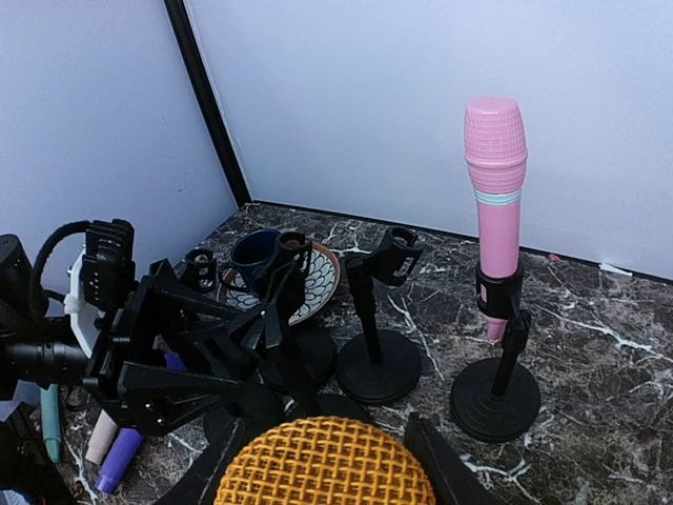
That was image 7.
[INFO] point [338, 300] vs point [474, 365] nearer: Point [474, 365]
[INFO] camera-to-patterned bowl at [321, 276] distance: 59.2 cm
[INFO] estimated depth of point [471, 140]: 21.3 cm
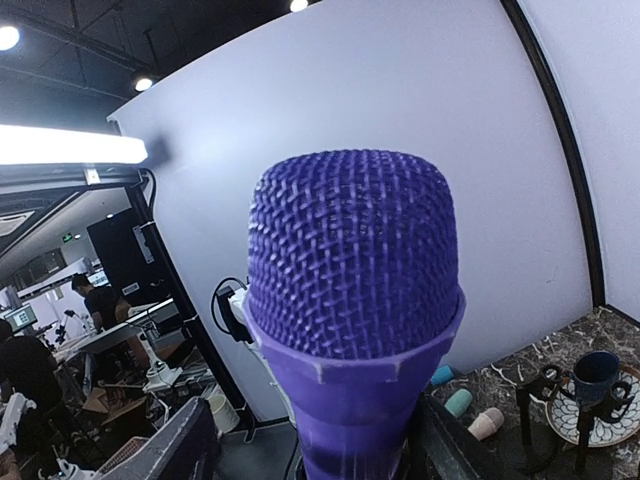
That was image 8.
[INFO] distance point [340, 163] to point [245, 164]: 69.9 cm
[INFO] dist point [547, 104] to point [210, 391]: 139.0 cm
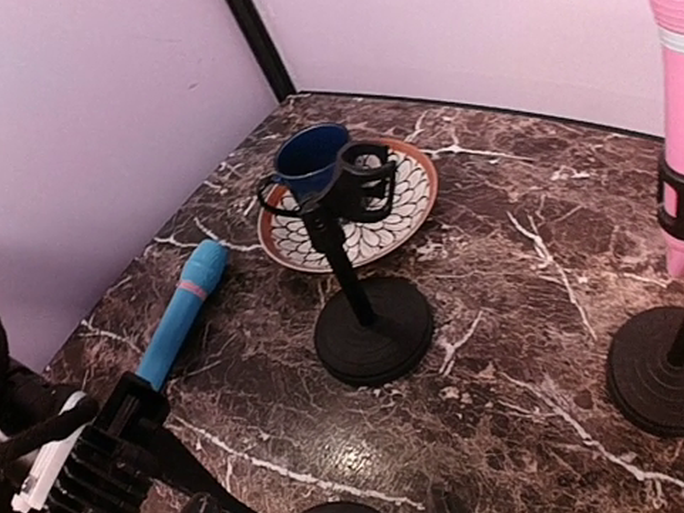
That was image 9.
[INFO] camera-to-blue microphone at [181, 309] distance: 51.3 cm
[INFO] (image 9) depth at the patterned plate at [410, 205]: 52.5 cm
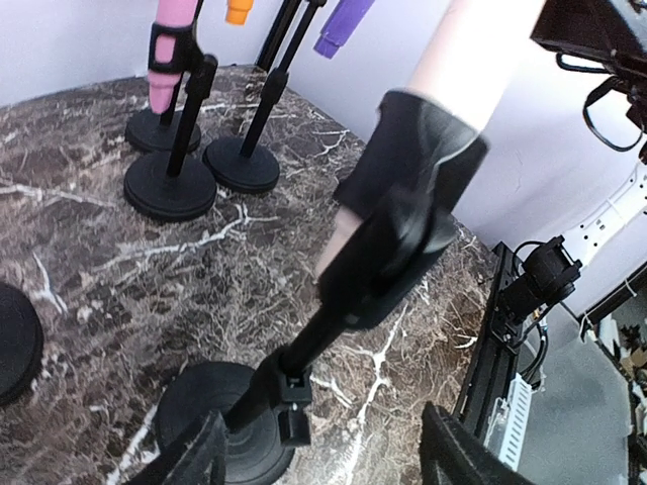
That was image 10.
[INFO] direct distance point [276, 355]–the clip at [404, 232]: 8.6 cm
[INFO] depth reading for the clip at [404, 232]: 8.4 cm
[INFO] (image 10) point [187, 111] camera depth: 30.3 cm
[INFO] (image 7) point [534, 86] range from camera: 41.0 cm
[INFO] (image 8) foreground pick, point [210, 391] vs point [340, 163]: Point [340, 163]
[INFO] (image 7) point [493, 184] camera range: 22.1 cm
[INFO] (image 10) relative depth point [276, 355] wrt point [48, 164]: -17.5 cm
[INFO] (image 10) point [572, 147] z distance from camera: 53.6 cm
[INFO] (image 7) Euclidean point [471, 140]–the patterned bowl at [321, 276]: 40.8 cm
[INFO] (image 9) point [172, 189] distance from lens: 74.5 cm
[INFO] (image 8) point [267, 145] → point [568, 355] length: 81.9 cm
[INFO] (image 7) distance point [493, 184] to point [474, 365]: 27.0 cm
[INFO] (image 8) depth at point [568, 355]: 58.1 cm
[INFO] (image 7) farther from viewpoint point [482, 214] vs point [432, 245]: Point [432, 245]
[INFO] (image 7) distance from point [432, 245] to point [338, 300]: 19.7 cm
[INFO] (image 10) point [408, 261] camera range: 8.8 cm
